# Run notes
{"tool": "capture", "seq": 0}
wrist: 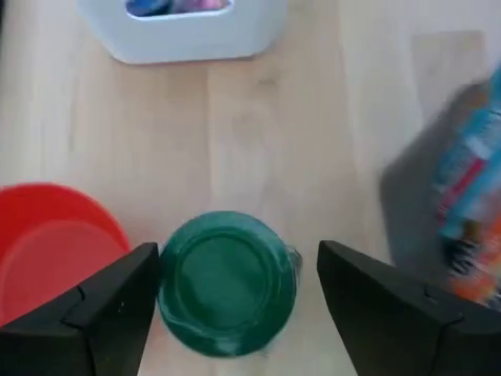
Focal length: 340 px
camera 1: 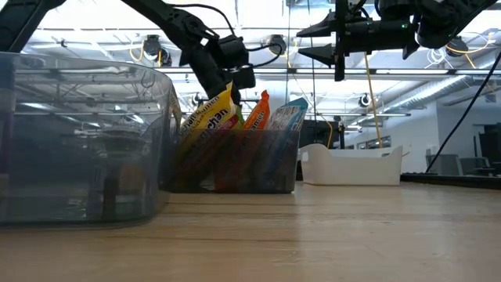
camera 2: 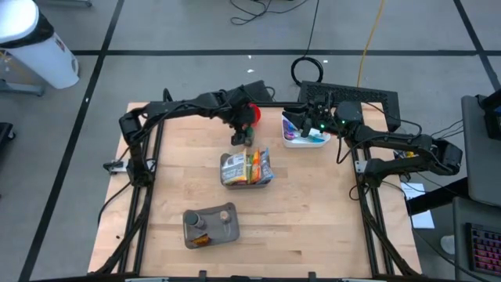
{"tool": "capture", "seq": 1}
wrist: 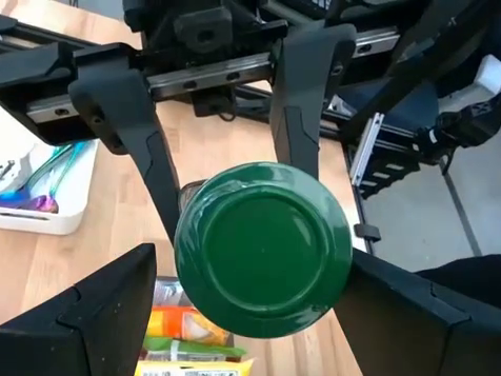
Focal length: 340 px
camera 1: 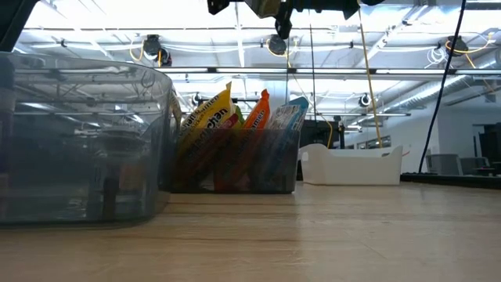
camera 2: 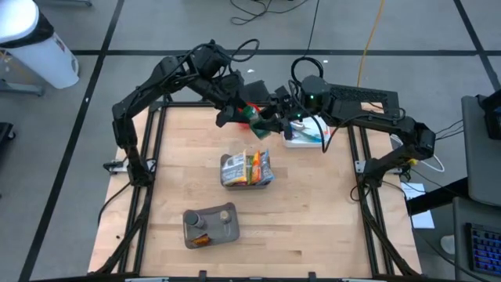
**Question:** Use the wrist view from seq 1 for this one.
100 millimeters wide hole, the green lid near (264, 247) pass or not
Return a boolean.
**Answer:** True

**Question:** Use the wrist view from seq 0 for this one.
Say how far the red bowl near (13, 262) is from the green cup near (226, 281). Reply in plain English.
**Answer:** Measured point to point, the red bowl near (13, 262) and the green cup near (226, 281) are 158 millimeters apart.

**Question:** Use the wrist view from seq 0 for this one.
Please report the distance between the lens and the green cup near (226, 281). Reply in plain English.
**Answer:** The green cup near (226, 281) is at a depth of 98 millimeters.

